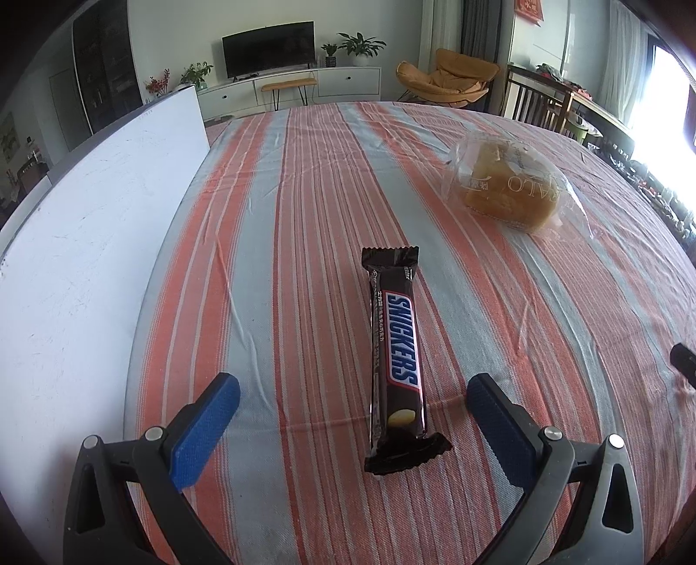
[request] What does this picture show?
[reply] A chocolate bar lies on a striped cloth between two gripper fingers, with a bagged bread item behind it and a living room in the background.
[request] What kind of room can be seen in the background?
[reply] It looks like a living room.
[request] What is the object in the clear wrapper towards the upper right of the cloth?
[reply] It looks like a piece of bread in a clear plastic bag.
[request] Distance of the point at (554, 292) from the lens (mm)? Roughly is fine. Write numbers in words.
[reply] one hundred forty-four millimetres
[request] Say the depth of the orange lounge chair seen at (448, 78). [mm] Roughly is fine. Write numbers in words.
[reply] one thousand four hundred eighty millimetres
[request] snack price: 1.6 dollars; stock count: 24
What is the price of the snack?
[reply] The snack price is 1.6 dollars.
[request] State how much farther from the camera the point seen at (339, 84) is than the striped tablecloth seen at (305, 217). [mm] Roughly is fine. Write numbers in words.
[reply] one thousand seven hundred ninety-six millimetres
